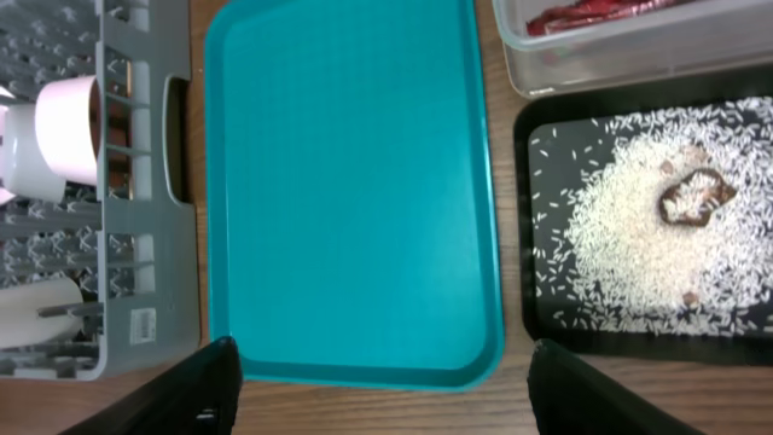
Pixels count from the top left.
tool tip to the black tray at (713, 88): 32.5 cm
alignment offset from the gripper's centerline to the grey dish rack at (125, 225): 25.3 cm to the left, 9.4 cm down
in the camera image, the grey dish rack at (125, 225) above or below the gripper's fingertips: above
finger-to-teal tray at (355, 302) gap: 28.5 cm
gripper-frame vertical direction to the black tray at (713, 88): up
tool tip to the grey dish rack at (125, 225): 37.9 cm
